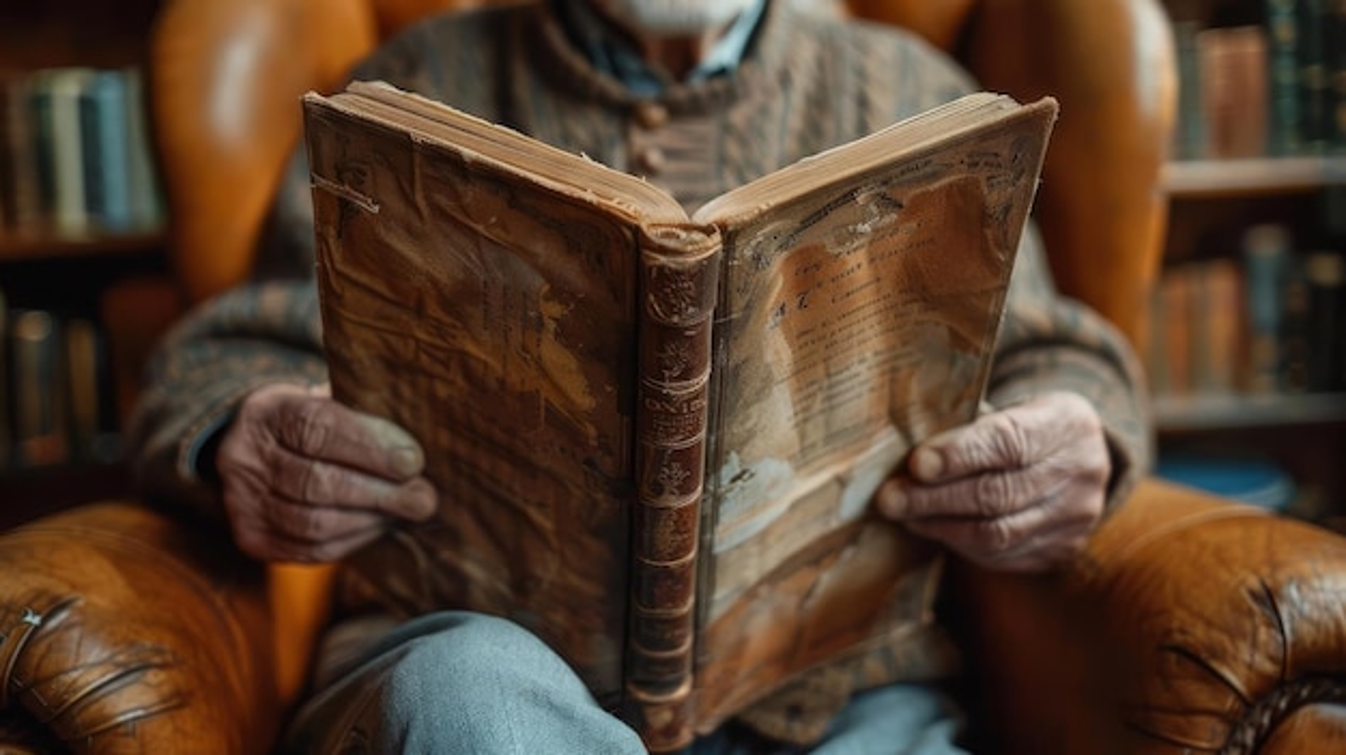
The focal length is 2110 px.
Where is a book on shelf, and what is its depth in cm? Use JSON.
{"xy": [61, 147], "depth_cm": 271.2}
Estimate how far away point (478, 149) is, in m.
1.43
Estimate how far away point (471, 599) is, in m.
1.65
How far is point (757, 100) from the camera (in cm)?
193.9
